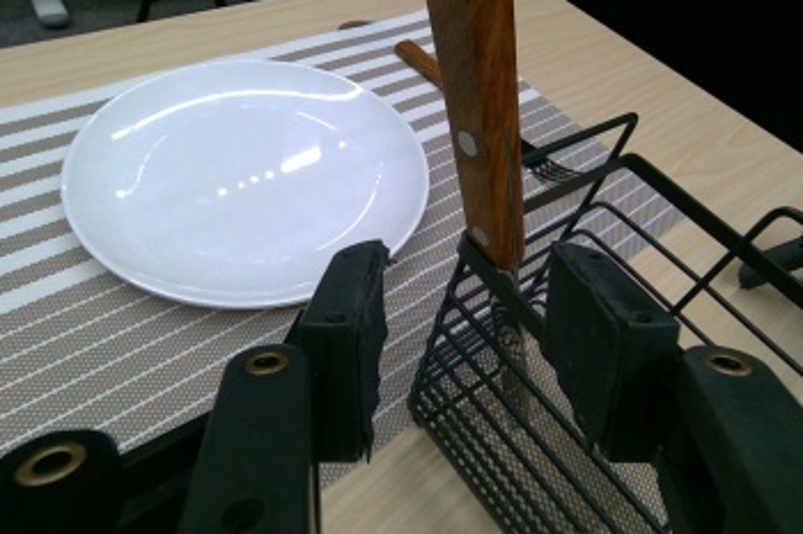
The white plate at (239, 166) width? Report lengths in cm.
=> 19.6 cm
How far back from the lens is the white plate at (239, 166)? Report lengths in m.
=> 0.303 m
